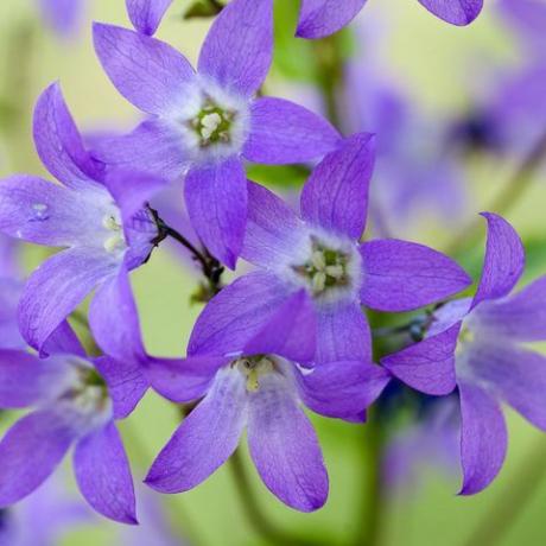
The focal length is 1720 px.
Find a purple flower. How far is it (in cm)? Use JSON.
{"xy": [324, 265], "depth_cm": 22.2}
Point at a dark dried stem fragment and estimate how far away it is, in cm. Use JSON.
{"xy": [196, 253], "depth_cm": 21.1}
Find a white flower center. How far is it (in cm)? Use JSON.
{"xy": [211, 121], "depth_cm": 22.1}
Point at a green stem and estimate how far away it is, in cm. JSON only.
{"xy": [329, 74], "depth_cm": 25.9}
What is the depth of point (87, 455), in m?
0.219
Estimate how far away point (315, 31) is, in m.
0.205
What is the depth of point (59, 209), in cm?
22.3
